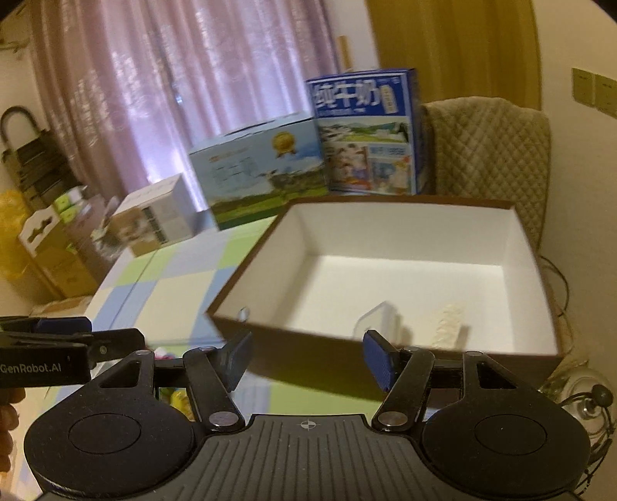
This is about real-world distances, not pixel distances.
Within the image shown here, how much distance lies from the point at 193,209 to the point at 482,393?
767 millimetres

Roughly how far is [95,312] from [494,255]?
2.637ft

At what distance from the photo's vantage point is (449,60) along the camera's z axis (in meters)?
0.51

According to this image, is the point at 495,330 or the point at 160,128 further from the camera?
the point at 160,128

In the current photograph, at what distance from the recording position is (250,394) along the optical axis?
333 millimetres

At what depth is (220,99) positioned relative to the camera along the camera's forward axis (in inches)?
50.86

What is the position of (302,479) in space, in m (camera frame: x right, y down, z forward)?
(-0.001, 0.037, 0.040)

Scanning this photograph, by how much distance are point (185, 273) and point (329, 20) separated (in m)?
1.31

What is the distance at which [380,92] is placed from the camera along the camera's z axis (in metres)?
0.47

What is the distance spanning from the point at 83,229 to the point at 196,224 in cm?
82.6

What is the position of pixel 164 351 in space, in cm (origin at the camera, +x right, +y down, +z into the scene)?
(-23.2, 13.6, 41.2)

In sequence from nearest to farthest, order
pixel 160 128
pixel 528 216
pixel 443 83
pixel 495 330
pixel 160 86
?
1. pixel 495 330
2. pixel 443 83
3. pixel 528 216
4. pixel 160 86
5. pixel 160 128

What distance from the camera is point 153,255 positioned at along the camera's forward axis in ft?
2.15

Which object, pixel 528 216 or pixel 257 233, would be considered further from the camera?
pixel 528 216

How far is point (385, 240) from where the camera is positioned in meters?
0.44

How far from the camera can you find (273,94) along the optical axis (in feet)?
4.24

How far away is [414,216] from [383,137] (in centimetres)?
23.9

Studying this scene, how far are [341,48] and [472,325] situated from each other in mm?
960

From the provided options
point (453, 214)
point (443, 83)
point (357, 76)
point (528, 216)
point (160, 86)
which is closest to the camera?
point (453, 214)

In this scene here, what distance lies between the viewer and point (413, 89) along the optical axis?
1.480ft

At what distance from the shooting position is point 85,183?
1.51m

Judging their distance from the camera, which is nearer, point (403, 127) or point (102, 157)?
point (403, 127)

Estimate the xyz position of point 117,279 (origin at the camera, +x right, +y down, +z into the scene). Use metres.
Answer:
(-0.478, 0.031, 0.611)
